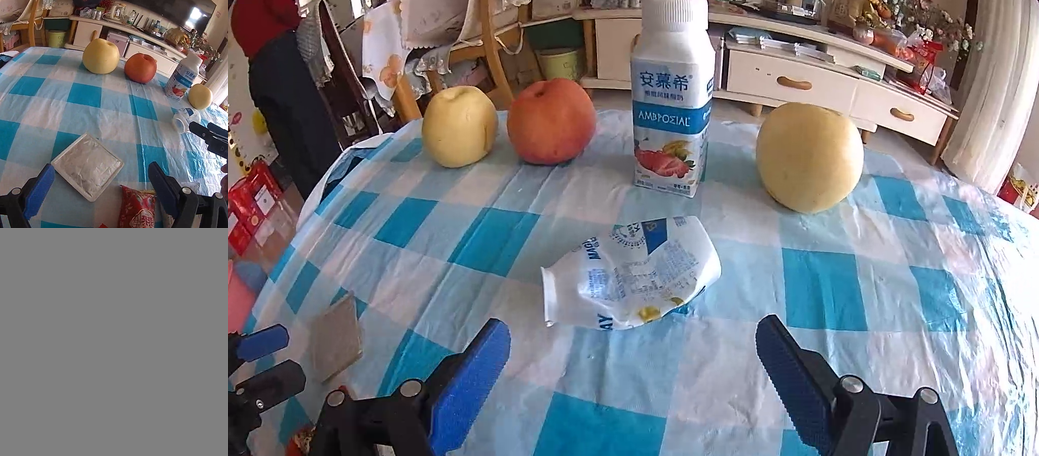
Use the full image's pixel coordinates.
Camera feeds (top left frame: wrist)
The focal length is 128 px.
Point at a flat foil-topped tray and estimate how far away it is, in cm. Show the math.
Pixel: (88, 166)
Endpoints: (68, 146), (109, 184)
Size in the image = √((109 − 68)² + (184 − 146)²) = 56 px
True size ≈ 6.3 cm
Distance = focal length × true size ÷ size in the image = 128 × 6.3 ÷ 56 = 14.4 cm
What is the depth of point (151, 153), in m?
0.179
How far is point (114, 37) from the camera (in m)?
1.004
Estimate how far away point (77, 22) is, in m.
0.920
